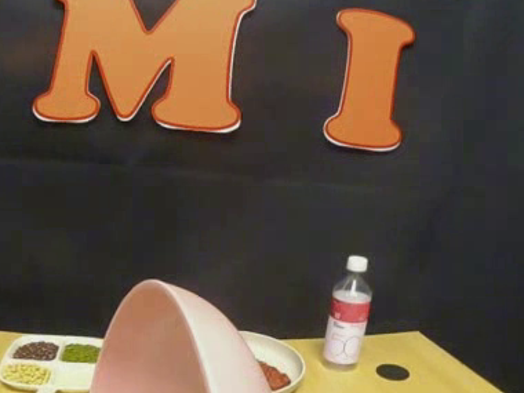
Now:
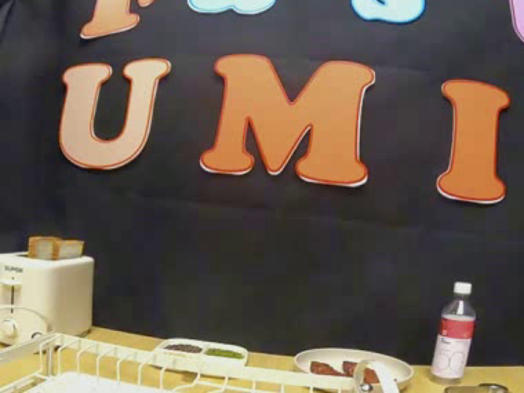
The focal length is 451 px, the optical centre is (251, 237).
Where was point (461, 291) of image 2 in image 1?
[355, 267]
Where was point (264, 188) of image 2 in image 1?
[111, 137]
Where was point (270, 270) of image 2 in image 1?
[123, 239]
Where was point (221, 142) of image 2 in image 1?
[59, 83]
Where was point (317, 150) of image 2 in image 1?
[179, 90]
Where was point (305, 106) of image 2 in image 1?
[165, 36]
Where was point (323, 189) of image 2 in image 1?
[185, 137]
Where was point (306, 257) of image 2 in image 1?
[165, 221]
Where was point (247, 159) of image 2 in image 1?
[91, 103]
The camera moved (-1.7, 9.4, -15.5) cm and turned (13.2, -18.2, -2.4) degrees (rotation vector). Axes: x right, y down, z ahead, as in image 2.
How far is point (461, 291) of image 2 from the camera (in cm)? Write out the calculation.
Same point in image 1: (355, 267)
Lens distortion: too large to triangulate
Depth ≈ 66.7 cm
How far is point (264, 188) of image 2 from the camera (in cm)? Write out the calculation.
Same point in image 1: (111, 137)
Lens distortion: too large to triangulate
Depth ≈ 90.1 cm
